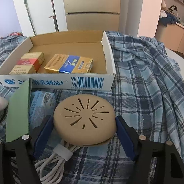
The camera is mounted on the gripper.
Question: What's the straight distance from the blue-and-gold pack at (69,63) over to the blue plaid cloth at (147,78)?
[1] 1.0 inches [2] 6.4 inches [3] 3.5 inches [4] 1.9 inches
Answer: 2

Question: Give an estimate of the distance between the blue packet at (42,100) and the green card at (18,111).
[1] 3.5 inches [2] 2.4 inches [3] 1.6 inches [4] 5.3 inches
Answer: 3

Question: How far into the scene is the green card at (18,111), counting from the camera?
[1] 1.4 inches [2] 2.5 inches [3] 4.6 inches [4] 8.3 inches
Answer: 3

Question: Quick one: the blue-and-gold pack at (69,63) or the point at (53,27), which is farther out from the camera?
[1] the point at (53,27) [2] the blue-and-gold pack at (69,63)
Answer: 1

